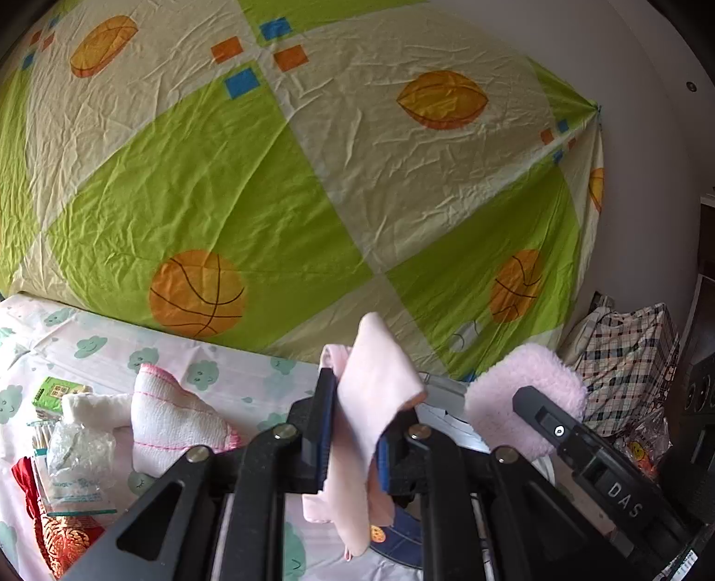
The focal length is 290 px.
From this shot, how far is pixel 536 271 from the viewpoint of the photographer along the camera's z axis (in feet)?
1.641

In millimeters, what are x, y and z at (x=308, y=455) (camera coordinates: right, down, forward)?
(-14, 47, 70)

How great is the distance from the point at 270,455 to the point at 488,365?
579 mm

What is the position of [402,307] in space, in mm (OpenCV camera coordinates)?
(74, 27, 461)

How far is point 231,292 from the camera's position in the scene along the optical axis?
14.15 inches

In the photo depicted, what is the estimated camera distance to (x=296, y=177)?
1.083ft

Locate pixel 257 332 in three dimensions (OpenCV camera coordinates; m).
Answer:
(-0.152, 0.063, 0.407)

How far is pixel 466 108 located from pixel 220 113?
13.97 inches

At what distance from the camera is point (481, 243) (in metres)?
0.459

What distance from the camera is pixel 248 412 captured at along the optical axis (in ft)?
0.962

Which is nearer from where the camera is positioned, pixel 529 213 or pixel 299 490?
pixel 299 490

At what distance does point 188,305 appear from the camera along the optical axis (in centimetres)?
34.9

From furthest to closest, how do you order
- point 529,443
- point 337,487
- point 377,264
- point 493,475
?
point 377,264
point 529,443
point 337,487
point 493,475

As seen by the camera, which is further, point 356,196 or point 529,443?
point 356,196

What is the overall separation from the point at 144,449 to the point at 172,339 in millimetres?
232

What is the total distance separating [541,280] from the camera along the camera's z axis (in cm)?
50.9

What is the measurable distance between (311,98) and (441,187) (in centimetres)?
22.2

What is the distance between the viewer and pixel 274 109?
293mm

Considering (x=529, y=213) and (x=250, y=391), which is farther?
(x=529, y=213)

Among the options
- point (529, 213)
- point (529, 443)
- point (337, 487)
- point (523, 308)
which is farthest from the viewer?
point (523, 308)

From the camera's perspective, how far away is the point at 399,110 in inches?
13.13

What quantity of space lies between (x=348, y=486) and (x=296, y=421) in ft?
0.112

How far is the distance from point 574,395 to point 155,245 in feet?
1.477
